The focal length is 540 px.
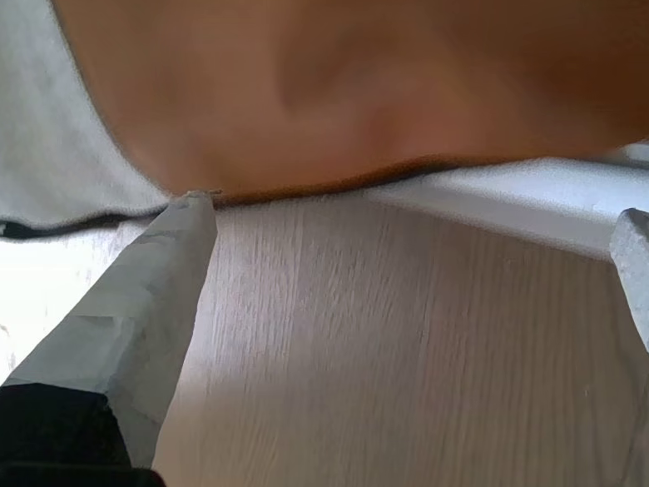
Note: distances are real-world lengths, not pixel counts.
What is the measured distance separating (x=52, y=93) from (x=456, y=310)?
0.22 m

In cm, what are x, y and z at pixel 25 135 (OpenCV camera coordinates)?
(-12.5, -4.5, 23.4)

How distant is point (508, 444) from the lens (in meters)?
0.27

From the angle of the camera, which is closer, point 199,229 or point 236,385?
point 199,229

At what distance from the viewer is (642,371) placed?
0.723 ft

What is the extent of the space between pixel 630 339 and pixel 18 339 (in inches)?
49.78

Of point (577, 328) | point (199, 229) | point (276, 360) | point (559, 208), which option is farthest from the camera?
point (276, 360)

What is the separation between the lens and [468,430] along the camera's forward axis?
0.965 ft

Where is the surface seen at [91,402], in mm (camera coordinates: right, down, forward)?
(-31, 21, 73)

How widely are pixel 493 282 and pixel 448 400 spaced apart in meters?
0.08

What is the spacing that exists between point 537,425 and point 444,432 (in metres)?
0.06

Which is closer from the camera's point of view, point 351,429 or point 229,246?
point 351,429

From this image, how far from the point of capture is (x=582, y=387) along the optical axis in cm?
24.1

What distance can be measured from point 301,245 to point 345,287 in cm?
5.8

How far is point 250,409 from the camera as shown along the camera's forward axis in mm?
483

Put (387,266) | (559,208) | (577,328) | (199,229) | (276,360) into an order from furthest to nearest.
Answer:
(276,360) → (387,266) → (577,328) → (559,208) → (199,229)

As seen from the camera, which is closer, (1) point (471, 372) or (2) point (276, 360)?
(1) point (471, 372)

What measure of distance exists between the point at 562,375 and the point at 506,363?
0.03 m

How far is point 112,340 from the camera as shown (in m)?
0.08

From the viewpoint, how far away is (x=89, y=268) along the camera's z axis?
0.84 m

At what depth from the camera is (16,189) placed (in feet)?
0.86

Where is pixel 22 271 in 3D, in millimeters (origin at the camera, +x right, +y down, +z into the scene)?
(-621, 59, 1155)

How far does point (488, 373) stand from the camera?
0.926ft
